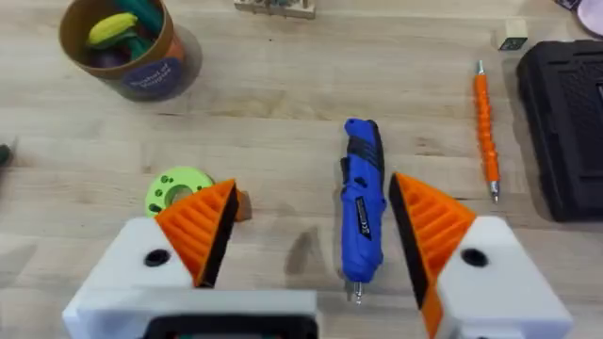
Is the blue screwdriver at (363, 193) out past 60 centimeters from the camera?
no
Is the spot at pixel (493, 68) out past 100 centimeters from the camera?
no
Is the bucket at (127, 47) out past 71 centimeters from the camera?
no
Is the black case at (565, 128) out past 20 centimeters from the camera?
yes
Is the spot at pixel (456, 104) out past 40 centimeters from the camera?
yes
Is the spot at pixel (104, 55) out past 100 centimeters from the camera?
no
